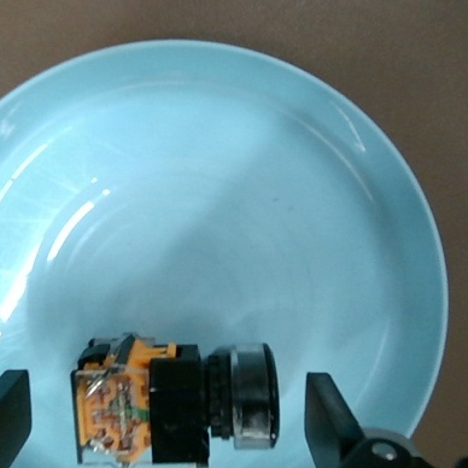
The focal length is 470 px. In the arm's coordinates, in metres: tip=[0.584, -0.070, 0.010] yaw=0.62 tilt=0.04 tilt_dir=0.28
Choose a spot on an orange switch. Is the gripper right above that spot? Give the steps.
Orange switch: at (134, 413)
Going straight down, the gripper lands at: (167, 397)
Offset right in the image ≈ -0.011 m
Offset up in the image ≈ 0.002 m
Image right, in the arm's axes = (cos(yaw), sin(yaw)) = (cos(0.62), sin(0.62)) = (0.814, 0.581)
Image up, in the arm's axes = (-sin(yaw), cos(yaw)) = (-0.581, 0.814)
Move = offset right × image right + offset up × image up = -0.011 × (0.814, 0.581) + 0.002 × (-0.581, 0.814) = (-0.010, -0.005) m
New position = tip + move = (0.584, -0.070) + (-0.010, -0.005) = (0.574, -0.075) m
Distance to move = √((-0.010)² + (-0.005)²) = 0.011 m
Lined up (within 0.02 m)? 0.011 < 0.02, so yes
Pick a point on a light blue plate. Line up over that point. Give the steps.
Light blue plate: at (170, 168)
Going straight down, the gripper lands at: (167, 397)
Offset right in the image ≈ 0.002 m
Offset up in the image ≈ 0.081 m
Image right, in the arm's axes = (cos(yaw), sin(yaw)) = (cos(0.62), sin(0.62)) = (0.814, 0.581)
Image up, in the arm's axes = (-sin(yaw), cos(yaw)) = (-0.581, 0.814)
Move = offset right × image right + offset up × image up = 0.002 × (0.814, 0.581) + 0.081 × (-0.581, 0.814) = (-0.045, 0.067) m
New position = tip + move = (0.584, -0.070) + (-0.045, 0.067) = (0.539, -0.003) m
Distance to move = √((-0.045)² + 0.067²) = 0.081 m
Lined up to begin with (within 0.02 m)? 0.081 ≥ 0.02, so no
